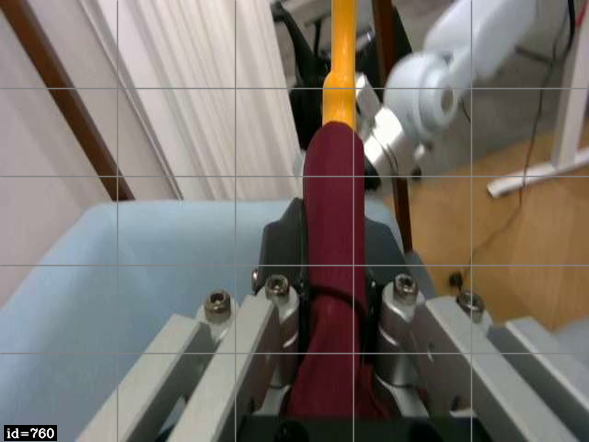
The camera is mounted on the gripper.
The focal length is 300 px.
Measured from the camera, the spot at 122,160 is 105.2 centimetres away.
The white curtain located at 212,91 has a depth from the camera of 107.3 centimetres.
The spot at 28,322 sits 51.1 centimetres from the camera.
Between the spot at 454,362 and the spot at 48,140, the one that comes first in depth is the spot at 454,362.
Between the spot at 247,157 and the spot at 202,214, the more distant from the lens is the spot at 247,157.
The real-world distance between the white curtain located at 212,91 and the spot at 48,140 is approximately 50.2 centimetres.
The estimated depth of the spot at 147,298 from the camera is 73.2 centimetres.
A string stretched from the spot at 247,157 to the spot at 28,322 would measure 81.2 centimetres.
